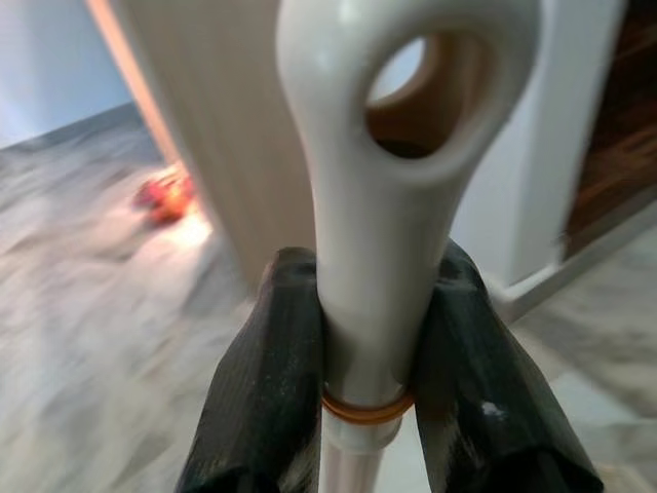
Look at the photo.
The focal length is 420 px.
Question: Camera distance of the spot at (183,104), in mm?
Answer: roughly 835 mm

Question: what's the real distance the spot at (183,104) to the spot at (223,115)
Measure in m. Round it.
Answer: roughly 0.08 m

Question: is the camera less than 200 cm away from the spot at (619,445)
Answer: yes

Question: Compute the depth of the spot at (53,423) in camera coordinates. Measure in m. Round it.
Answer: roughly 0.99 m

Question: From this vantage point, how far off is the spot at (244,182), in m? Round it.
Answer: roughly 0.96 m

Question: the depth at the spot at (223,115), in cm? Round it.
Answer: roughly 87 cm

